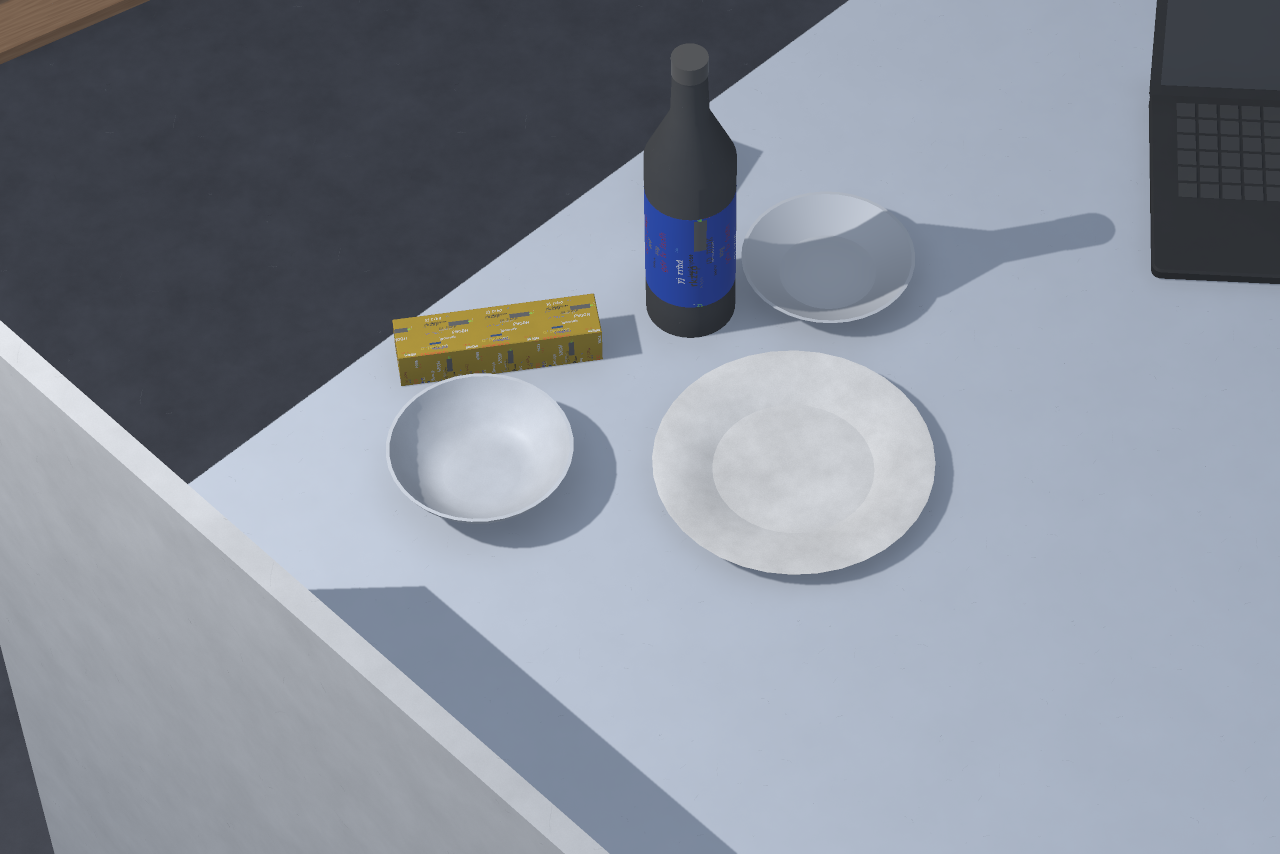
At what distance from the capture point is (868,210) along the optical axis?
3.187 metres

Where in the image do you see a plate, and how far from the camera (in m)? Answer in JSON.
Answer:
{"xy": [828, 257], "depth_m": 3.176}

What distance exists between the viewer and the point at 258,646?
252.9 cm

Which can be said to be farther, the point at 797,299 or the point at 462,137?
the point at 462,137

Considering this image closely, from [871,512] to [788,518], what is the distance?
0.221 ft

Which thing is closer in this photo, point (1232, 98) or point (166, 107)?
point (1232, 98)

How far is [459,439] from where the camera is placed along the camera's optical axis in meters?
3.058

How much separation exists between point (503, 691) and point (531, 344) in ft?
1.075

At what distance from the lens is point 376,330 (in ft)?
13.141

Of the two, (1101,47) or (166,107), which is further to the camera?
(166,107)

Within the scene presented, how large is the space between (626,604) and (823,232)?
1.388 feet

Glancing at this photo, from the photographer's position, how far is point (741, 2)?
430.5 centimetres

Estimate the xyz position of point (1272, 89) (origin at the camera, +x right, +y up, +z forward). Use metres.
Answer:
(0.558, 0.298, 3.268)

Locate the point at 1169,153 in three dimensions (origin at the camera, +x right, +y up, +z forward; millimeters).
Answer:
(462, 239, 3234)

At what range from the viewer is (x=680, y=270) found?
306.1 centimetres

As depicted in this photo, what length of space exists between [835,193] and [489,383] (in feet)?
1.191

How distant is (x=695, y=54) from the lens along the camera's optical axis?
291.6 centimetres

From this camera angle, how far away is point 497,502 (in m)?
3.018
